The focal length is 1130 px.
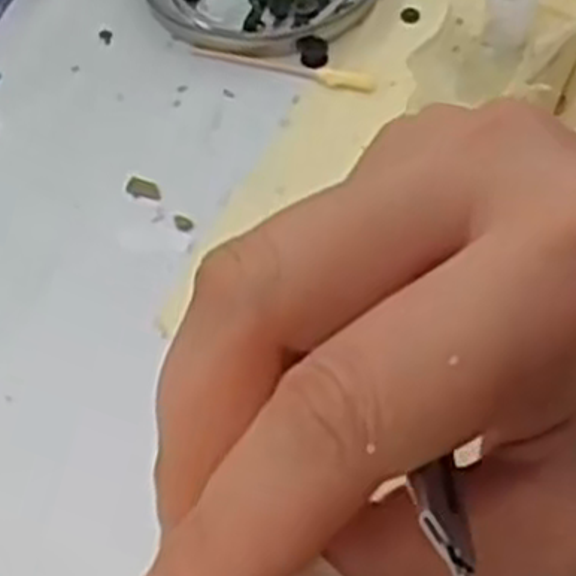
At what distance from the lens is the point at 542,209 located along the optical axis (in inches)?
5.85

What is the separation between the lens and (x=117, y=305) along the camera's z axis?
11.52 inches

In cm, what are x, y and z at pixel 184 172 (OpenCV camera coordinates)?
(-2.9, -3.3, 31.7)

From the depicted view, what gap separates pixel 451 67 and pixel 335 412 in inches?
6.55

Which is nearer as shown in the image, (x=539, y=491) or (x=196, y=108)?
(x=539, y=491)

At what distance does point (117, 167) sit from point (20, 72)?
54 mm

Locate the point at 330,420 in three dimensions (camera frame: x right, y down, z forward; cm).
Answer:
(0.5, 1.7, 14.4)

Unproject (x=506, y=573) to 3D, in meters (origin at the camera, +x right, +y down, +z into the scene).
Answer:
(0.033, 0.042, 0.171)

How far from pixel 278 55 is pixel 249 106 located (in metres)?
0.02

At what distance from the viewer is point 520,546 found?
170 mm

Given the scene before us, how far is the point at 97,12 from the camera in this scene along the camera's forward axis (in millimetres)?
359

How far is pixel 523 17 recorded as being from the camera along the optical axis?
11.15 inches

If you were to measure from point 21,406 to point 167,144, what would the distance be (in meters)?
0.09

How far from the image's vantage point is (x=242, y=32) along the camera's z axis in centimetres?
35.0

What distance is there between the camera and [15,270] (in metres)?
0.30

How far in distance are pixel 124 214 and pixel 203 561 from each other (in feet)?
0.57

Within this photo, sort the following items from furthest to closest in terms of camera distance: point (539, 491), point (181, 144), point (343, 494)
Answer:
1. point (181, 144)
2. point (539, 491)
3. point (343, 494)

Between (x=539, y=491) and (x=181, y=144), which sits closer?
(x=539, y=491)

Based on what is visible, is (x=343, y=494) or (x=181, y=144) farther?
(x=181, y=144)

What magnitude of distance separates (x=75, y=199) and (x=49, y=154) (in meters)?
0.02

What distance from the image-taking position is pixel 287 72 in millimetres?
339

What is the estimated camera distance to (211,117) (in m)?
0.33

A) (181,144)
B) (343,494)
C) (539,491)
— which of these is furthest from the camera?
(181,144)
